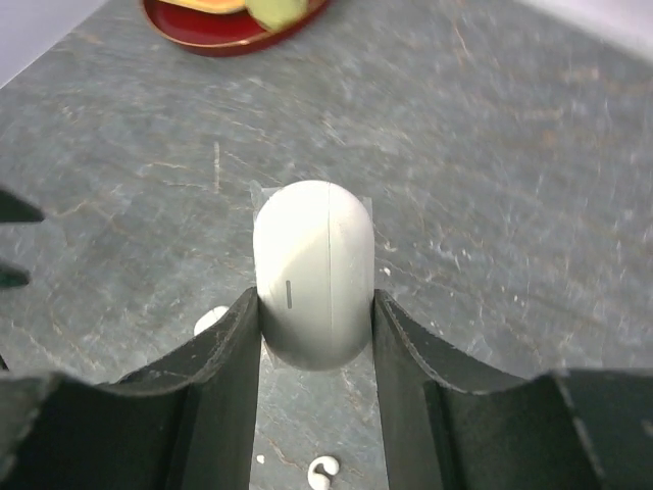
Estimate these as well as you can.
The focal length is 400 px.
depth from camera for point 396,287
Use centimetres.
Answer: 38cm
depth from camera for point 238,137
Use centimetres.
Answer: 47cm
depth from camera for point 94,333
Use centimetres.
Answer: 42cm
depth from camera for point 568,160
Use centimetres.
Answer: 39cm
depth from camera for point 480,321
Use centimetres.
Answer: 35cm
depth from camera for point 511,99
Use centimetres.
Answer: 42cm
Tell me how far into the scene point 399,83 sits, measured from the camera. Use centimetres.
Answer: 46cm
